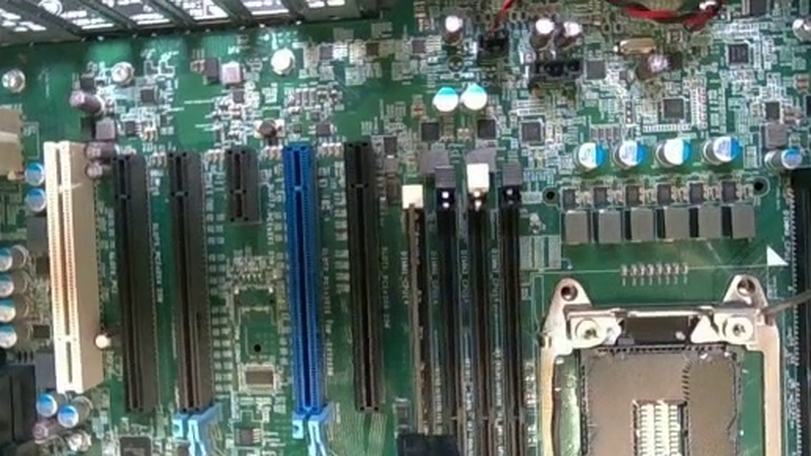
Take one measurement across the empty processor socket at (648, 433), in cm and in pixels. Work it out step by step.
Physical span ≈ 4.9 cm
Endpoints: (585, 433), (737, 433)
Span in the image = 737 − 585 = 152 px
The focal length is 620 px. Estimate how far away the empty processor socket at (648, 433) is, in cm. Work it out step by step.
Depth = focal length × physical span ÷ span in the image = 620 × 4.9 ÷ 152 = 20.0 cm
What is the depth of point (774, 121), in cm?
19.9
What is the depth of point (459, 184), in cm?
20.8
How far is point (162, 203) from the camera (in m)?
0.220
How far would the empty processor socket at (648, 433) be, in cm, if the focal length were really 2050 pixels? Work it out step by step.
Depth = focal length × physical span ÷ span in the image = 2050 × 4.9 ÷ 152 = 66.1 cm
